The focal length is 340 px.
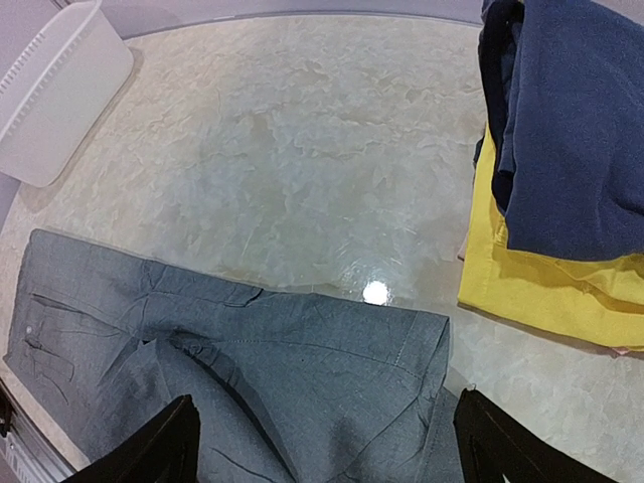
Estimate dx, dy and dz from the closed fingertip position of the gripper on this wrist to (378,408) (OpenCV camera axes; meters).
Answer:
(0.040, 0.072, 0.140)

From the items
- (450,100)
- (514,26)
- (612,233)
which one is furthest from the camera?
(450,100)

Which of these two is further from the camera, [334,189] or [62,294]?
[62,294]

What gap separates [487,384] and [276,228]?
235 mm

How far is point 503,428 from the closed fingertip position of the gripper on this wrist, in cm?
5.0

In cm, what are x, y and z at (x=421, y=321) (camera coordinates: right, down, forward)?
(7.3, 6.1, 24.7)

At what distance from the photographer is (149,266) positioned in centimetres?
34.3

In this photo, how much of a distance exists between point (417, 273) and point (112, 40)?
57.9 cm

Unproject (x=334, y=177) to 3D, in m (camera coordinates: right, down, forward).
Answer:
(0.011, -0.061, 0.329)

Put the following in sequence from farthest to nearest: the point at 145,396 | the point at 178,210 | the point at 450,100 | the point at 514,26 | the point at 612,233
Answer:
the point at 178,210, the point at 450,100, the point at 145,396, the point at 514,26, the point at 612,233

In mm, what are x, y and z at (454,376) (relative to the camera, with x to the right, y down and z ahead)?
(105, 109, 247)

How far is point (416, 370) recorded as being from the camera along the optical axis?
233 mm

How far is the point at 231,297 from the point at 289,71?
281mm

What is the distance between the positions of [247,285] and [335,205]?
0.110 meters

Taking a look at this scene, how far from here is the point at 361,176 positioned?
0.322m

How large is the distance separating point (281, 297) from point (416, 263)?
0.117 metres

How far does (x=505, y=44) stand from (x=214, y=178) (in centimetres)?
31.5

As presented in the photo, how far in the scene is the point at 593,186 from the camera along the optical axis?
15.6 centimetres

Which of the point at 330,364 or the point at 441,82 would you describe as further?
the point at 441,82

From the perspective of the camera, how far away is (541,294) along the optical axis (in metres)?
0.216

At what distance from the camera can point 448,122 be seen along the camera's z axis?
319 millimetres

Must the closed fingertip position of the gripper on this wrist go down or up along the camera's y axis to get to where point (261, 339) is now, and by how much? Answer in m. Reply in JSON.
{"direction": "down", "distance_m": 0.029}

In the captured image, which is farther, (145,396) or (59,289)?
(59,289)

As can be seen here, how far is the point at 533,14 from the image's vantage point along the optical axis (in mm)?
174

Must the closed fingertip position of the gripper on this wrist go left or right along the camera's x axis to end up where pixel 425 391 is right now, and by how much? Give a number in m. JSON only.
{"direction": "right", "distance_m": 0.073}

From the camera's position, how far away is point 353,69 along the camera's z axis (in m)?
0.370

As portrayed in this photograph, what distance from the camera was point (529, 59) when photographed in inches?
6.83
